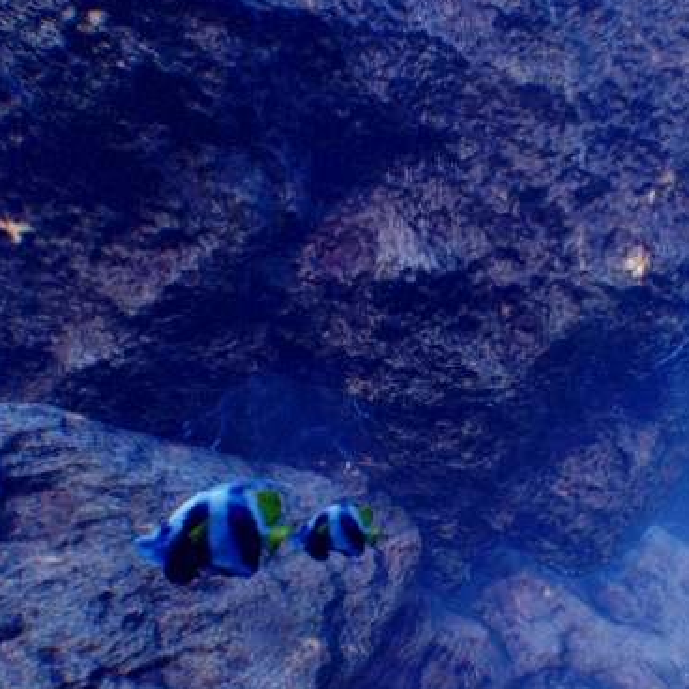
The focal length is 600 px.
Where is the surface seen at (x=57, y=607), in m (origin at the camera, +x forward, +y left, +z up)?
(3.33, 1.48, -1.39)

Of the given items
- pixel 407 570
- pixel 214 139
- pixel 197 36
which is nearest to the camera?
pixel 197 36

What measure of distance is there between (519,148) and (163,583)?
3622mm

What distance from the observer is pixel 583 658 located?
6274mm

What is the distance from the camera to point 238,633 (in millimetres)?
3768

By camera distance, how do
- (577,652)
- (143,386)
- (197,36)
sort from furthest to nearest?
(577,652) > (143,386) > (197,36)

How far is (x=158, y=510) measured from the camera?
156 inches

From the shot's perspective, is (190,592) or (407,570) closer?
(190,592)

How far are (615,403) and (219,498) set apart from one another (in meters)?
4.04

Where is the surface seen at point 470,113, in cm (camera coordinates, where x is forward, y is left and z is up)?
(401, -87, 154)

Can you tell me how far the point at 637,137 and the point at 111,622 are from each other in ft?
15.1

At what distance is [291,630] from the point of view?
4.03 m

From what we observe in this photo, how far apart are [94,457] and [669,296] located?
13.7ft

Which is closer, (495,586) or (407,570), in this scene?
(407,570)

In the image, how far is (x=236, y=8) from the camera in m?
3.30

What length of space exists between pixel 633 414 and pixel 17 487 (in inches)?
207

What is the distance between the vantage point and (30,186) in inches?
139

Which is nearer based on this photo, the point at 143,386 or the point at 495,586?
the point at 143,386

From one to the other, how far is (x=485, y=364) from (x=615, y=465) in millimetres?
2401

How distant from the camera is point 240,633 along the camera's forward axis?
3.78 meters

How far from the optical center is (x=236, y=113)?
3508 millimetres

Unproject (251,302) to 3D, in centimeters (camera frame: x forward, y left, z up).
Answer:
(406, 57, 26)

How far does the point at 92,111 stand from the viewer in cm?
318
